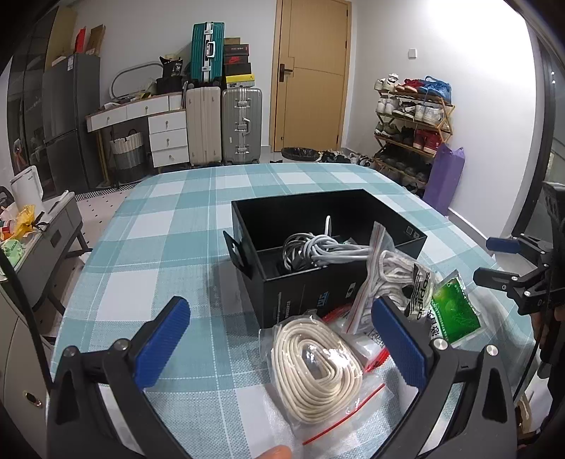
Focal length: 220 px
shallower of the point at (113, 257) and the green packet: green packet
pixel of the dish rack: no dish rack in view
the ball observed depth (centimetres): no ball in this image
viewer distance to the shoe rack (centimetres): 131
